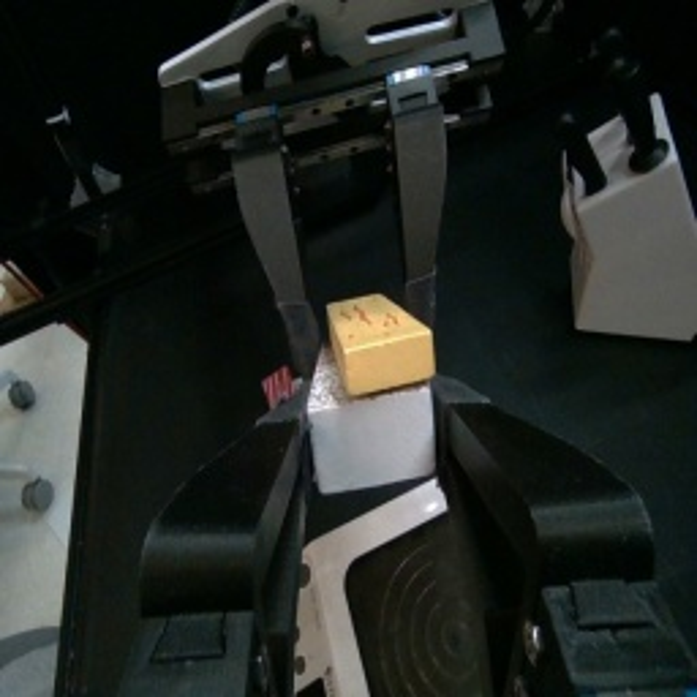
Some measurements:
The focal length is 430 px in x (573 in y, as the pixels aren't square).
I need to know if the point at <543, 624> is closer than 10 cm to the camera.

Yes.

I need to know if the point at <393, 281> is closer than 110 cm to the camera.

Yes.

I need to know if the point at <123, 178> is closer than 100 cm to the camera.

Yes.

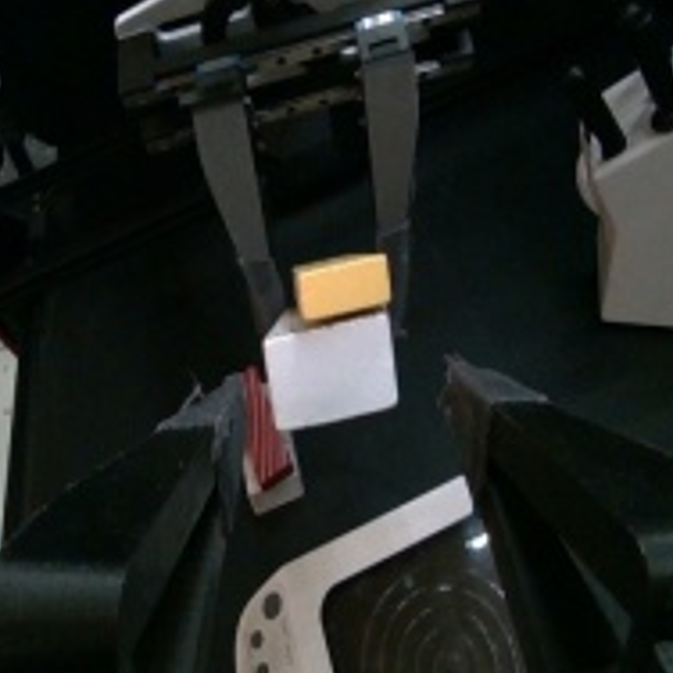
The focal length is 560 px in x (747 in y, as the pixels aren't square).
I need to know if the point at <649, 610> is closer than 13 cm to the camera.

Yes.

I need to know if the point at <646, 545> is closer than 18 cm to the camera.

Yes.

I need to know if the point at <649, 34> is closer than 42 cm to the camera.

Yes.

